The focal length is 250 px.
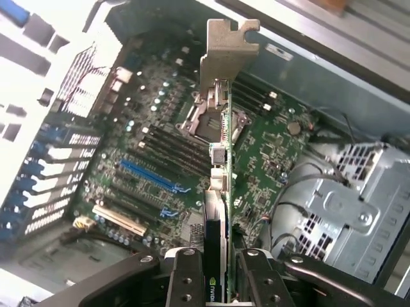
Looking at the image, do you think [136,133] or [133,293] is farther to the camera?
[136,133]

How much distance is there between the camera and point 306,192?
1.330 feet

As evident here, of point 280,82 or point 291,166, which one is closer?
point 280,82

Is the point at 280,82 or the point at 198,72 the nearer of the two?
the point at 280,82

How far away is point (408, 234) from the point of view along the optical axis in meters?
0.317

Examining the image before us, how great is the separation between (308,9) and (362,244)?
0.370 meters

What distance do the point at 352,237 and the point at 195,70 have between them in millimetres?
319

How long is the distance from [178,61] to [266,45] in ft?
0.471

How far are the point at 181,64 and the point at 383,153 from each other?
299mm

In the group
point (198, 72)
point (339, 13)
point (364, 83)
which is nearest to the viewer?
point (364, 83)

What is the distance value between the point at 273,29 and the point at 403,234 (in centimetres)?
30.0

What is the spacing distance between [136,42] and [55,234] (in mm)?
293

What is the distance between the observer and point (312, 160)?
0.408 meters

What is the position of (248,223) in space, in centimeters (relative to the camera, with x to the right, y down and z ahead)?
(6.9, 10.6, 39.6)

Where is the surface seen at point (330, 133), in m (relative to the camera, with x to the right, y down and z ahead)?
(0.207, -0.038, 0.410)

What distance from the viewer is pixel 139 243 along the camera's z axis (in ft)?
1.276

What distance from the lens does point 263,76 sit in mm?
370

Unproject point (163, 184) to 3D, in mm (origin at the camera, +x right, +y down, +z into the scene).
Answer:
(-62, 43, 382)

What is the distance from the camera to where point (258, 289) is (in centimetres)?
7.8

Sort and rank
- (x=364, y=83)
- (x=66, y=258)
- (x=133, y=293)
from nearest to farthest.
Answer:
(x=133, y=293), (x=364, y=83), (x=66, y=258)

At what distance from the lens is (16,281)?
0.816ft

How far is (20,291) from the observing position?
0.248 m

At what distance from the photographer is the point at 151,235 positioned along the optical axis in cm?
39.1
